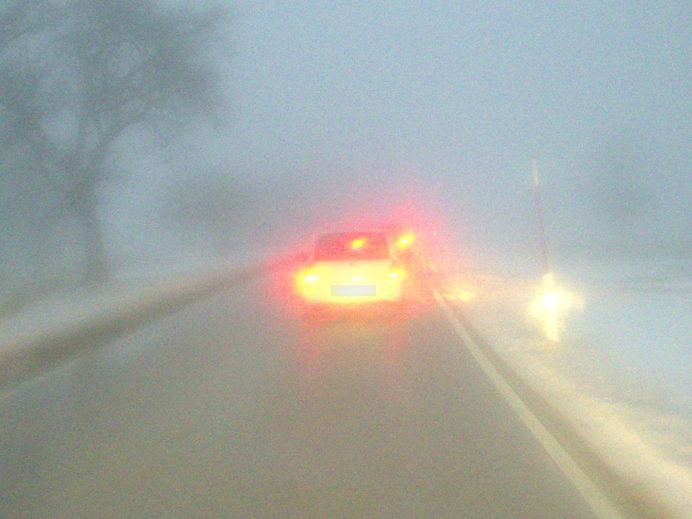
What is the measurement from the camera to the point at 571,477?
9.71 m

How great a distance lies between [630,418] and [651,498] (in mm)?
3275

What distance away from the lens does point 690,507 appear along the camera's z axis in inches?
351

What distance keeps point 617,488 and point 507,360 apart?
28.9ft

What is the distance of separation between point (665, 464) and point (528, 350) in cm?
860

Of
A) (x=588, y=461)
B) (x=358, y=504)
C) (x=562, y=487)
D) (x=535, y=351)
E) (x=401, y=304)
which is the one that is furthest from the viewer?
(x=401, y=304)

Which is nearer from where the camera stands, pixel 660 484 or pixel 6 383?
pixel 660 484

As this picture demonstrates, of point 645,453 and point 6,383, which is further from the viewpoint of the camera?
point 6,383

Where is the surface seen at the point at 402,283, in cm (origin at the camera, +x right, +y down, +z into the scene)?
(84, 36, 2393)

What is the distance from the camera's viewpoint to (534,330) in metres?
18.9

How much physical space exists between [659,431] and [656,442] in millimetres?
298

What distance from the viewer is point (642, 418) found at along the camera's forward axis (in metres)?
12.2

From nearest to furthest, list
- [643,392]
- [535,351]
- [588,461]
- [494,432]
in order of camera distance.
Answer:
[588,461]
[494,432]
[643,392]
[535,351]

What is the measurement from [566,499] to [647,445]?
8.02 feet

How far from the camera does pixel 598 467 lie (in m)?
10.3

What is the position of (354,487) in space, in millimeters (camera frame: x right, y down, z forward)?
(47, 1313, 9245)

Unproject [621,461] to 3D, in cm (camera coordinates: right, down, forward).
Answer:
(181, 132, 1043)

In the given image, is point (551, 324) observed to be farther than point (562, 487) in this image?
Yes

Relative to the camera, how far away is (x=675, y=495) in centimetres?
916

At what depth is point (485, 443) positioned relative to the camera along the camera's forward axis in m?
11.1

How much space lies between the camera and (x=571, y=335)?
742 inches

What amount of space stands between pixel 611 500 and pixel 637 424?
11.4 feet

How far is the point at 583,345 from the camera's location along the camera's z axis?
61.9 feet
